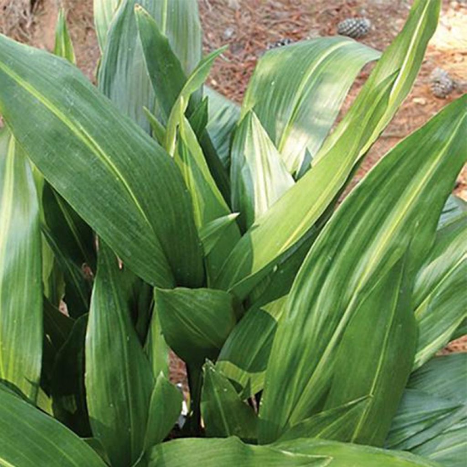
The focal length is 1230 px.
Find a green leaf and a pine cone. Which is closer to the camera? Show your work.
Green leaf: at (376, 356), depth ~ 129.9 cm
Pine cone: at (354, 27), depth ~ 276.3 cm
Compare the depths: 129.9 < 276.3
Closer: green leaf
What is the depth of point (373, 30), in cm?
279.3
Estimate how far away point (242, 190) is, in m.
1.480
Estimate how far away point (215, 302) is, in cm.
137.8
